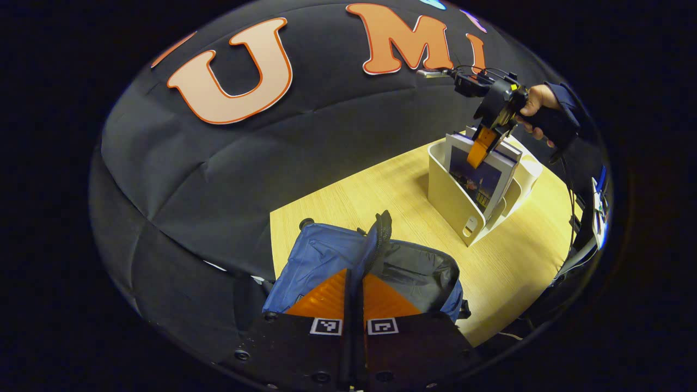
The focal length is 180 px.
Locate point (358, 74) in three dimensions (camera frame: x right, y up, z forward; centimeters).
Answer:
(2.8, 37.7, 35.3)

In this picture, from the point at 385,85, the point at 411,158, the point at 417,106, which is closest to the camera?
the point at 385,85

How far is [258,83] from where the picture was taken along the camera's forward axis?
28.4 cm

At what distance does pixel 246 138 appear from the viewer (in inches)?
15.81

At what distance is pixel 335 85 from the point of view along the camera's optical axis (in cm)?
36.6

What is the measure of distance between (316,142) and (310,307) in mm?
509

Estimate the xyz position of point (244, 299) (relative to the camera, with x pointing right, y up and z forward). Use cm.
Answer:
(-40.3, -44.6, 48.1)

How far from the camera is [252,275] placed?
653 mm

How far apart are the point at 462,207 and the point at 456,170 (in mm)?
101

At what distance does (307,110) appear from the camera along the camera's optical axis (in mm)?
407

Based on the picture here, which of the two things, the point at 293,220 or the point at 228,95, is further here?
the point at 293,220

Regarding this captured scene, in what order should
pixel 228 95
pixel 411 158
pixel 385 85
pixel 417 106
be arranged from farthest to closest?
pixel 411 158
pixel 417 106
pixel 385 85
pixel 228 95

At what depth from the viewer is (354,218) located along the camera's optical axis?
21.68 inches

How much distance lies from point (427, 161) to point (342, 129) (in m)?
0.37

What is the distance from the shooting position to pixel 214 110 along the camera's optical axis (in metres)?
0.29

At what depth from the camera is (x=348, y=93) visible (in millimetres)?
401

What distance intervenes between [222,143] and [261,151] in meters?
0.13

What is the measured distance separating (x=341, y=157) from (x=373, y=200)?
0.20m

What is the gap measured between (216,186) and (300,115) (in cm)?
36.8

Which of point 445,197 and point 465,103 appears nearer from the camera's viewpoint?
point 445,197

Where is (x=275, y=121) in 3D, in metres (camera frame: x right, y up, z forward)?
(-0.197, 0.237, 0.398)

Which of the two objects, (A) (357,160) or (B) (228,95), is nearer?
(B) (228,95)

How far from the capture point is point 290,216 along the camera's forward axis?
633 millimetres
